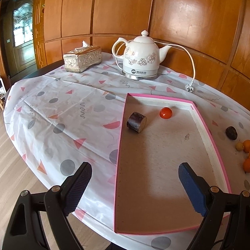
need width of the tomato at (x=165, y=112)
(in millimeters) -> approximately 29 mm
please estimate depth for the desk at (x=59, y=101)
(in millimeters) -> approximately 309 mm
